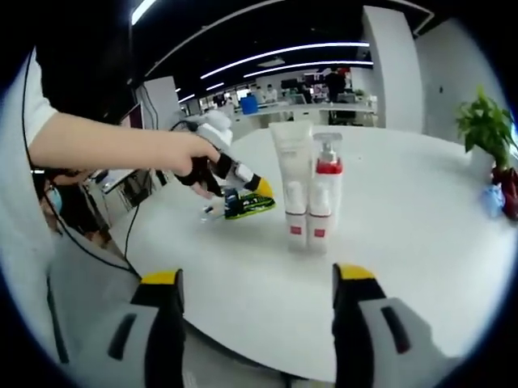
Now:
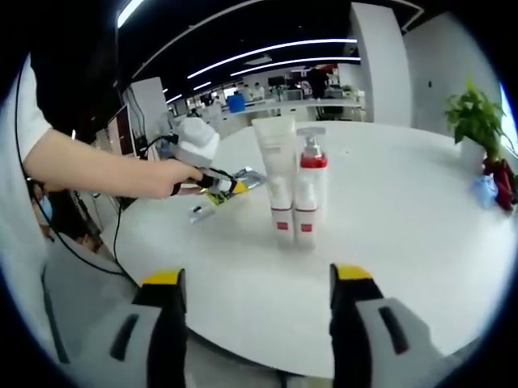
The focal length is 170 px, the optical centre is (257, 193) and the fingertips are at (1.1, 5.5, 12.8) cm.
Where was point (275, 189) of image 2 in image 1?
[290, 193]
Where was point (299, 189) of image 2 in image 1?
[314, 194]
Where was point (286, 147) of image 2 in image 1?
[303, 151]
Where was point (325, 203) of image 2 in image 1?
[339, 209]
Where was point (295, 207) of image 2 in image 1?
[310, 212]
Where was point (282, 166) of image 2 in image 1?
[297, 171]
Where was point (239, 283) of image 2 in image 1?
[249, 285]
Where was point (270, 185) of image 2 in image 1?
[285, 189]
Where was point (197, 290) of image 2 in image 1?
[205, 291]
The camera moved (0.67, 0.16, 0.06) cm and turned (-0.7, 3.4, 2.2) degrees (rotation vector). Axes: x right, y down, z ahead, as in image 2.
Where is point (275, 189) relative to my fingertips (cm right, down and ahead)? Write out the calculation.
In image 1: (290, 193)
Lens distortion: small
Corrected for the turn = (290, 193) rotated by (0.7, -3.4, -2.2) degrees = (280, 190)
Disparity in x = 280 - 275 = 5 px, too small to triangulate
Depth ≈ 20.6 cm
Right of the camera = (x - centre x) × depth / focal length = (275 - 257) × 20.6 / 170 = 2.2 cm
Down from the camera = (y - centre y) × depth / focal length = (189 - 193) × 20.6 / 170 = -0.5 cm
Offset = (right, down, depth) - fingertips = (2.2, -0.5, 20.6) - (1.1, 5.5, 12.8) = (1.1, -6.0, 7.8) cm
Between the fingers? no
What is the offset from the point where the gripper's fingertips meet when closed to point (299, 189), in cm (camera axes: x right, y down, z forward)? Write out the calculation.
In image 1: (314, 194)
Lens distortion: small
Corrected for the turn = (314, 194) rotated by (0.7, -3.4, -2.2) degrees = (303, 190)
Disparity in x = 303 - 299 = 4 px, too small to triangulate
Depth ≈ 19.7 cm
Right of the camera = (x - centre x) × depth / focal length = (299 - 257) × 19.7 / 170 = 4.9 cm
Down from the camera = (y - centre y) × depth / focal length = (189 - 193) × 19.7 / 170 = -0.5 cm
Offset = (right, down, depth) - fingertips = (4.9, -0.5, 19.7) - (1.1, 5.5, 12.8) = (3.8, -6.0, 6.9) cm
Between the fingers? no
